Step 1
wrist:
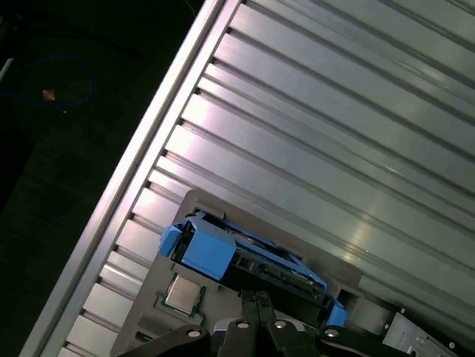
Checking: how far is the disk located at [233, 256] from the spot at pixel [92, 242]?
They're about 217 millimetres apart.
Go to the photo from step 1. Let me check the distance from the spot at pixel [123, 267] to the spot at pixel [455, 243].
I get 383 millimetres.
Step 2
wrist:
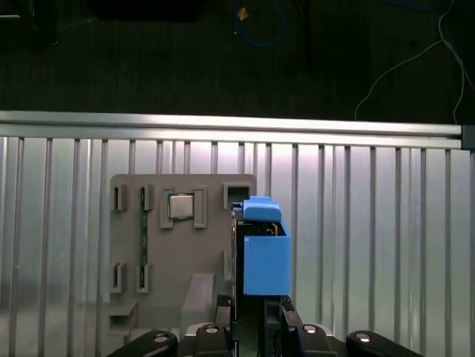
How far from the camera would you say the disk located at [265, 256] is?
Roughly 125 millimetres from the viewpoint.
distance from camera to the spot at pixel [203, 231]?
It's 415 millimetres away.
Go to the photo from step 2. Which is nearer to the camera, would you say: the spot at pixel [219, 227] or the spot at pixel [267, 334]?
The spot at pixel [267, 334] sits closer.
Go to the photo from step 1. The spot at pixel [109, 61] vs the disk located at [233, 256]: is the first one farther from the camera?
Yes
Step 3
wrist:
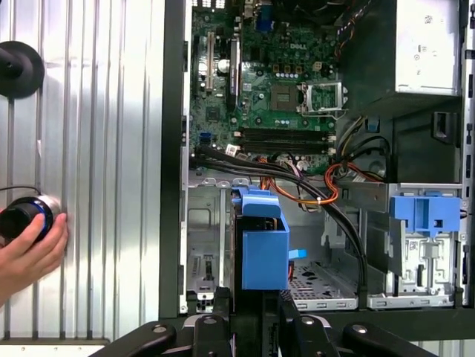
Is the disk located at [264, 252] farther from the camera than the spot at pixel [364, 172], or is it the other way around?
The spot at pixel [364, 172] is further.
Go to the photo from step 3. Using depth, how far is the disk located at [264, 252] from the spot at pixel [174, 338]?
About 47 millimetres apart.
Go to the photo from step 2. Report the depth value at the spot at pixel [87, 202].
Maybe 415 millimetres.
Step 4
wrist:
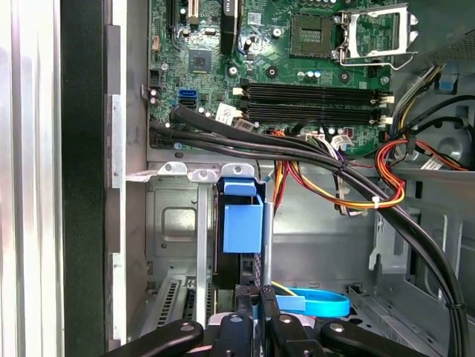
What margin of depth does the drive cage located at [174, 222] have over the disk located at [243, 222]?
That's about 153 millimetres.
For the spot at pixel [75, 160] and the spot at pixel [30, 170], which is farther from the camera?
It's the spot at pixel [30, 170].
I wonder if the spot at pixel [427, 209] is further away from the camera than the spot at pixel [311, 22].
No
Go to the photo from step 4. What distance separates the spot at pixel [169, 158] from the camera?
Close to 296 millimetres.
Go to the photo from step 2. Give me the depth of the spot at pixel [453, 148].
The depth is 445 millimetres.
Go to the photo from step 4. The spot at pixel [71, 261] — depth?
Roughly 135 millimetres.
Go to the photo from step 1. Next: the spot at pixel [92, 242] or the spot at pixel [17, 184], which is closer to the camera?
It looks like the spot at pixel [92, 242] is nearer.
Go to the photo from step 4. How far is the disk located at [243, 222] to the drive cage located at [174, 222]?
Roughly 169 millimetres in a straight line.
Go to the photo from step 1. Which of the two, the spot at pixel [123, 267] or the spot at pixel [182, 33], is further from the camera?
The more distant is the spot at pixel [182, 33].
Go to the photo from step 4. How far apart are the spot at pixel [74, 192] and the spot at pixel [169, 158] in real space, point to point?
That's roughly 165 millimetres.
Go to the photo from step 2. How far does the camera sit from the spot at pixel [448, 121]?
Roughly 1295 millimetres from the viewpoint.
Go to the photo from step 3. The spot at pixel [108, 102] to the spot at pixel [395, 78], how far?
About 397 millimetres, straight-line.
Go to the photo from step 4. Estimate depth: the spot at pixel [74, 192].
Roughly 133 millimetres.
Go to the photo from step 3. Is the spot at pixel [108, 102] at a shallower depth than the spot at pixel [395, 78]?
No
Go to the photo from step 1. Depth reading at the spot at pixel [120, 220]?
325 millimetres from the camera.
